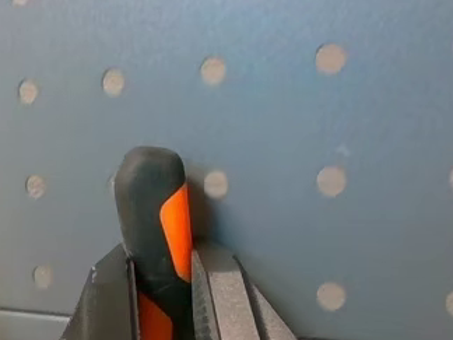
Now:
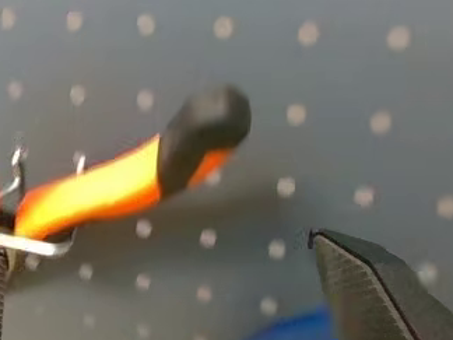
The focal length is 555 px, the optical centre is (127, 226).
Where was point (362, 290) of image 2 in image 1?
on the gripper
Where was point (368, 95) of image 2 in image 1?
out of view
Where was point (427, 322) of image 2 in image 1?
on the gripper
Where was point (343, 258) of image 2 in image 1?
on the gripper
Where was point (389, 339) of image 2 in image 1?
on the gripper
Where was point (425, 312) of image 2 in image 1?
on the gripper
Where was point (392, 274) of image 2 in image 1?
on the gripper
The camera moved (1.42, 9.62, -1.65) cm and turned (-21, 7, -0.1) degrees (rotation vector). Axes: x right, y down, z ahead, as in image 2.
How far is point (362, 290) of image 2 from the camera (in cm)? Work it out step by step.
Same point in image 1: it moves with the camera, so can't triangulate
Estimated depth ≈ 9.7 cm
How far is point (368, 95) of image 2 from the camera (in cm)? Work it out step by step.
Same point in image 1: out of view, so can't triangulate
Estimated depth ≈ 16.2 cm
